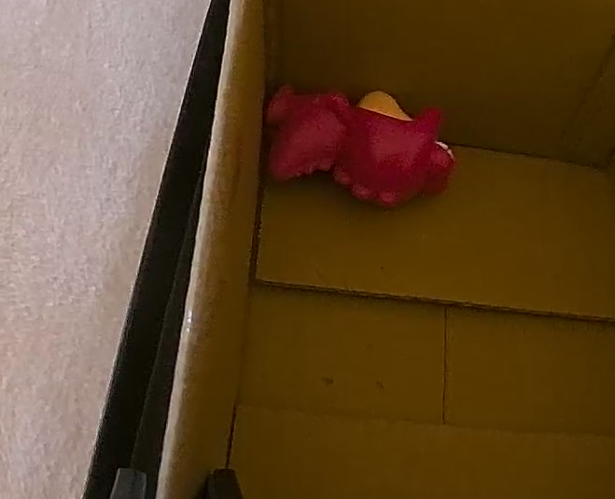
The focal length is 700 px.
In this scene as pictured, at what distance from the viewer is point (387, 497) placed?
199 millimetres

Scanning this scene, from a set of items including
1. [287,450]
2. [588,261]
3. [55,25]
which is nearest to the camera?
[287,450]

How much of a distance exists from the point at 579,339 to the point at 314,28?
0.136m

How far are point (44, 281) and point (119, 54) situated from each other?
10.9cm

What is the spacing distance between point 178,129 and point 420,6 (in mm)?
98

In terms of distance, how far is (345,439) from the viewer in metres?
0.206

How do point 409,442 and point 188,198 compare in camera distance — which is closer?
point 409,442

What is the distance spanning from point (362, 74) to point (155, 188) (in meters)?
0.087

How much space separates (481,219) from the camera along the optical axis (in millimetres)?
243

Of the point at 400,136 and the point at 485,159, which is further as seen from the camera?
the point at 485,159

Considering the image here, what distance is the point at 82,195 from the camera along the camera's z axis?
0.828 ft

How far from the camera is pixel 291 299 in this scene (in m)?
0.228

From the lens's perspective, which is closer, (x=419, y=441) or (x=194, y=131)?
(x=419, y=441)

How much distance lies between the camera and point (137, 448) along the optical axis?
0.670ft

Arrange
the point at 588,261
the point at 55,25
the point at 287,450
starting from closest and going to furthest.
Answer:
the point at 287,450, the point at 588,261, the point at 55,25

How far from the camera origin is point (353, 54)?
0.224 metres

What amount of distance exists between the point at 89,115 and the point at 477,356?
0.575 feet

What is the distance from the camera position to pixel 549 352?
0.740 ft

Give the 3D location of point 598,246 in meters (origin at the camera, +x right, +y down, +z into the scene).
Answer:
(0.108, -0.003, 0.242)

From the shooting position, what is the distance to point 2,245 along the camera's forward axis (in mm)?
242

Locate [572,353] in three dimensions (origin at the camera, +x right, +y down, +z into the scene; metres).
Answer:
(0.092, 0.033, 0.226)

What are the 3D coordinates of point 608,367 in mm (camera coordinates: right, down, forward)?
(106, 38, 225)

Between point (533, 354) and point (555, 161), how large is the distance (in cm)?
7.8
